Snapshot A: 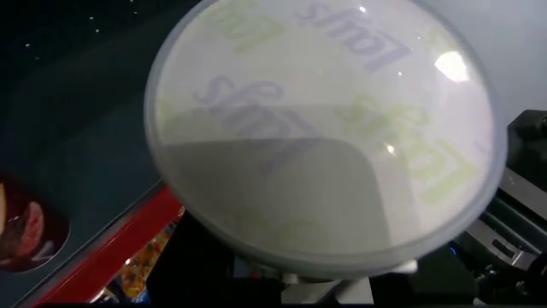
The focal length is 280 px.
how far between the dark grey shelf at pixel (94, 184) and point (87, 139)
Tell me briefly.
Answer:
~7.1 cm
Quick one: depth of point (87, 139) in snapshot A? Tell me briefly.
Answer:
Roughly 35.7 cm from the viewpoint.
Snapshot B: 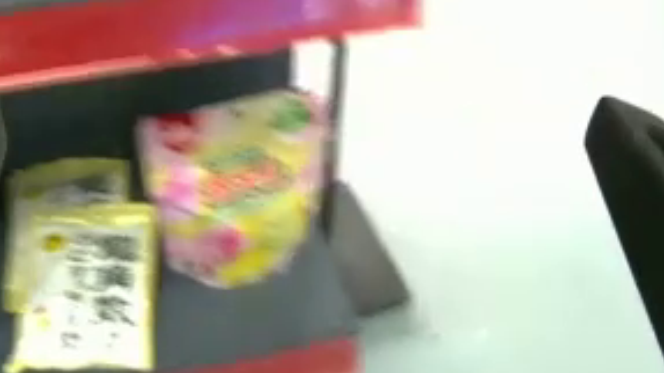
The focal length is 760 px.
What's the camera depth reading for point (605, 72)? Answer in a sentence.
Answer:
The depth is 195.4 cm.
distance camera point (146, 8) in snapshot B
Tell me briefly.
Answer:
About 41.8 cm from the camera.
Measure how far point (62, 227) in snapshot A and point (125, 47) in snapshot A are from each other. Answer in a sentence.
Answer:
They're about 30.8 cm apart.
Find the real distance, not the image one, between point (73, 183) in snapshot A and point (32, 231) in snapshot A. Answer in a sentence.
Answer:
It's about 8.8 cm.
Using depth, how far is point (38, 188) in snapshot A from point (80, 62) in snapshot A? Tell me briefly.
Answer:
Around 21.9 cm, point to point.
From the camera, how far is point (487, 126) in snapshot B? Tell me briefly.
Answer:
Maybe 179.0 cm.
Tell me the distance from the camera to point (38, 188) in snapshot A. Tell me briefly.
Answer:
Roughly 31.5 cm from the viewpoint.
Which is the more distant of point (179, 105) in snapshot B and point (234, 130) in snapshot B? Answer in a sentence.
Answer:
Point (179, 105) in snapshot B, it's more distant.
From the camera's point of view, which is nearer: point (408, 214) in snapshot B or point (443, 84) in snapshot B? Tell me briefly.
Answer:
Point (408, 214) in snapshot B.
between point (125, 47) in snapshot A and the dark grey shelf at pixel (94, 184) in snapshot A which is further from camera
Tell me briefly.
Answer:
Point (125, 47) in snapshot A.
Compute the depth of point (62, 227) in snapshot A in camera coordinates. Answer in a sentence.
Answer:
I'd say 28.3 cm.
